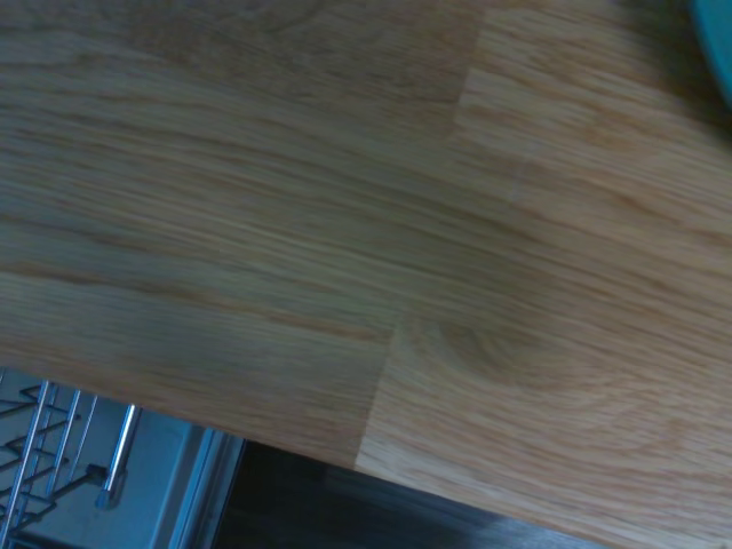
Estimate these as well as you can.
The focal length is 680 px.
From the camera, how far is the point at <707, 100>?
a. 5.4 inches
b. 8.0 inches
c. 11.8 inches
b
